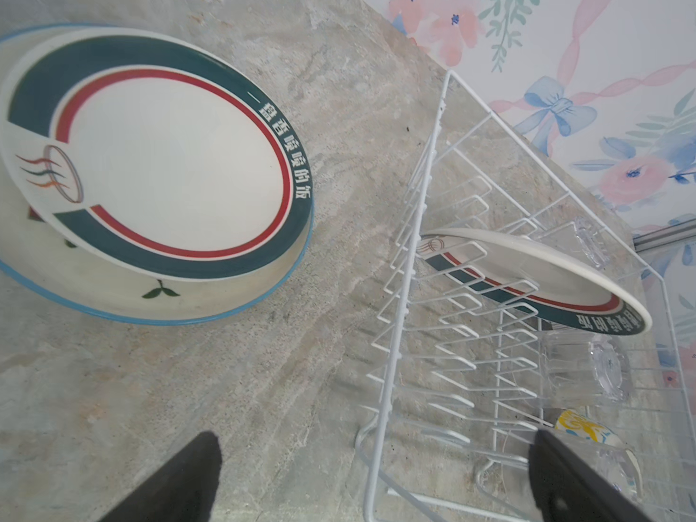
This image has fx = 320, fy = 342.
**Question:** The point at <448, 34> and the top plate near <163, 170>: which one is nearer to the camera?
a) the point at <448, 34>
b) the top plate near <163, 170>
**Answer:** b

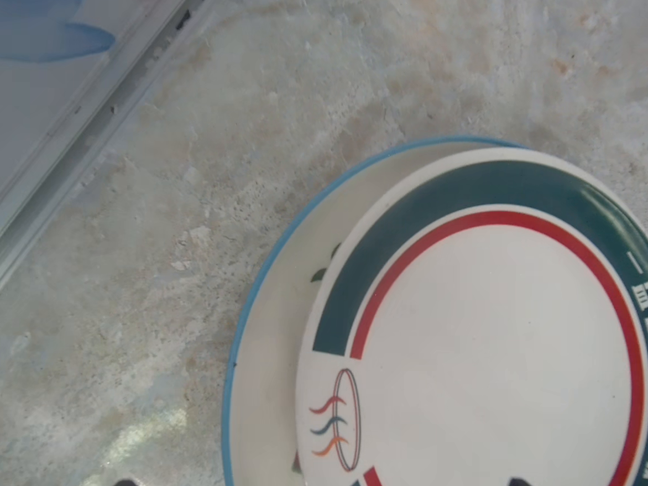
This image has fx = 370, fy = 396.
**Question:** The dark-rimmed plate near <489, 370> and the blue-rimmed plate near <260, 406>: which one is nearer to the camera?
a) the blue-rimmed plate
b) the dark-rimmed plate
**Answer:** a

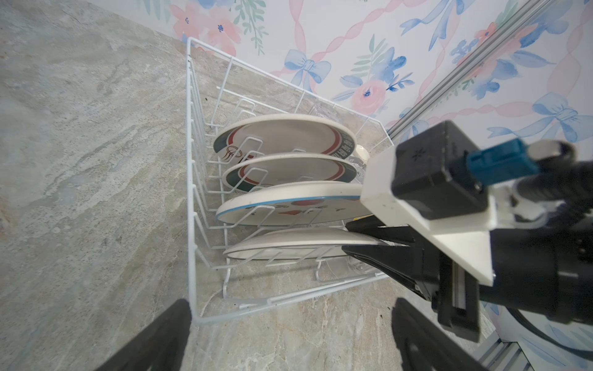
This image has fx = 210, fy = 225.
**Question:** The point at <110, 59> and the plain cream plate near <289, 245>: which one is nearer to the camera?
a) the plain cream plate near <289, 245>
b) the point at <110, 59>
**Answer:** a

